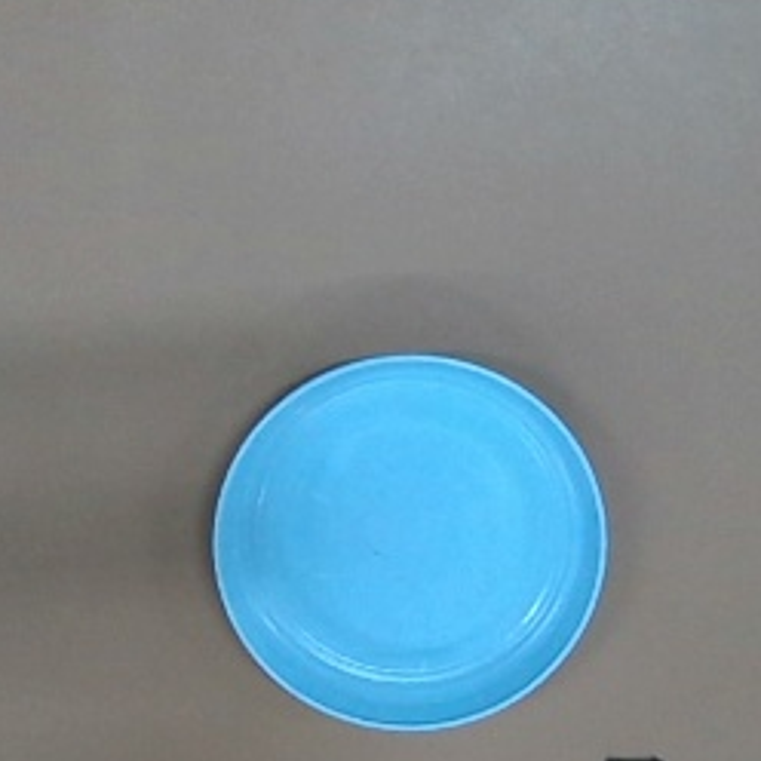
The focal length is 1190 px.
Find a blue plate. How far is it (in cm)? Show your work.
Pixel: (409, 513)
Endpoints: (216, 543), (606, 543)
Span in pixels = 606 - 216 = 390 px
True span ≈ 19.7 cm
Depth = focal length × true span / span in pixels = 1190 × 19.7 / 390 = 60.1 cm
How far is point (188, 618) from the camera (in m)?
0.63
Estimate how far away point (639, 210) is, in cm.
59.3
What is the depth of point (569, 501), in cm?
60.5
